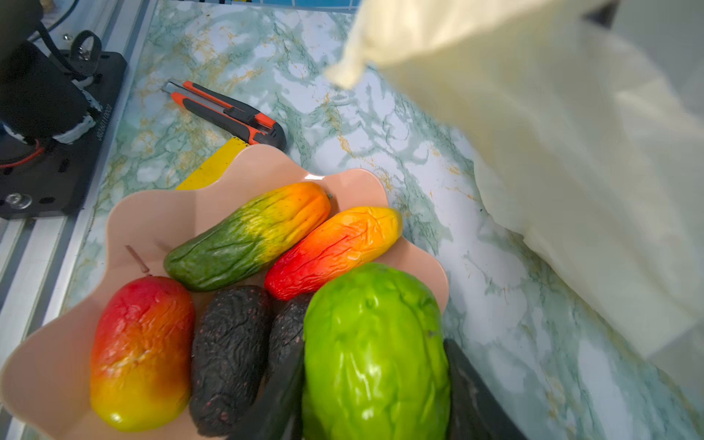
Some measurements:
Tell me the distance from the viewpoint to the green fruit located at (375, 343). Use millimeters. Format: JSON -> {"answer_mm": 68}
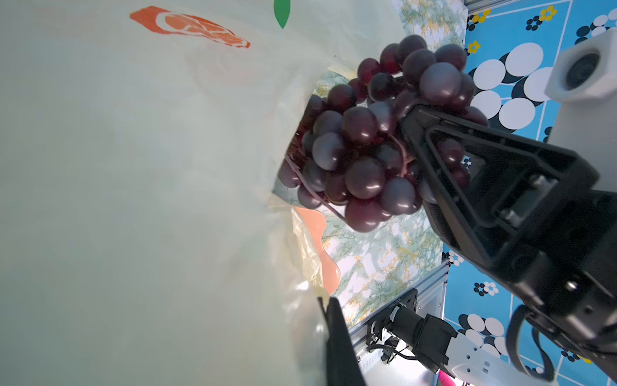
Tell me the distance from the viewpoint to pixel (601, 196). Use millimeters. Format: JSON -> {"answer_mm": 99}
